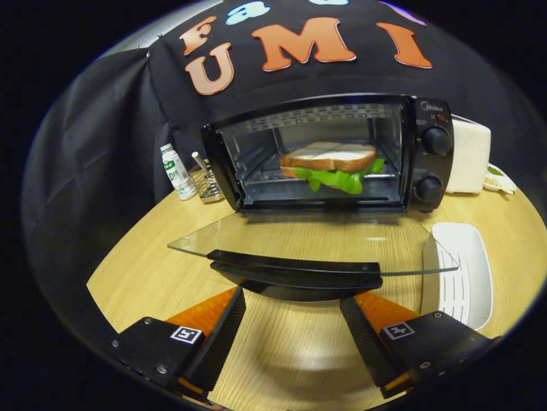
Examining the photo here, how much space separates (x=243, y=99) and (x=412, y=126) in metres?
0.67

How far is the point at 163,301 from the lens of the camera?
208mm

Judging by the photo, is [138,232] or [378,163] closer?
[378,163]

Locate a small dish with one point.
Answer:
[499,177]

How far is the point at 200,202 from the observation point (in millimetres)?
458

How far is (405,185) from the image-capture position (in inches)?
7.42

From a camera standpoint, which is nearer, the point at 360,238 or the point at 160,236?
the point at 360,238

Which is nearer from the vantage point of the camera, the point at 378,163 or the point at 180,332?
the point at 180,332

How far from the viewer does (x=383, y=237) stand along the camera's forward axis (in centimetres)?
20.6

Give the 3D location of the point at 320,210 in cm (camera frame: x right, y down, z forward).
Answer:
(6.5, 0.8, 25.4)

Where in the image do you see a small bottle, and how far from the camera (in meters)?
(176, 170), 0.456 meters

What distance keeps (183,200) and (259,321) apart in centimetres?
45.5

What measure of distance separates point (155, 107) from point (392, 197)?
43.73 inches

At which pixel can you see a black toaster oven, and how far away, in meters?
(429,153), 0.147 meters

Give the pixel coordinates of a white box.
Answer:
(469, 156)

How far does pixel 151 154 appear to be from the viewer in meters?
0.79

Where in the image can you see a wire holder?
(207, 182)

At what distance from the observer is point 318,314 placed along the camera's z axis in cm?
15.2

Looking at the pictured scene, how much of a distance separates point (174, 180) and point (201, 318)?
475 mm

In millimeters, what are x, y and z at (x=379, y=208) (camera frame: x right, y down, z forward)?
(138, 3, 217)

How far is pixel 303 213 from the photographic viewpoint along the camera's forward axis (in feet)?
0.88

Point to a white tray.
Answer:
(462, 268)

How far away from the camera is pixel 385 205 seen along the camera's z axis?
214mm
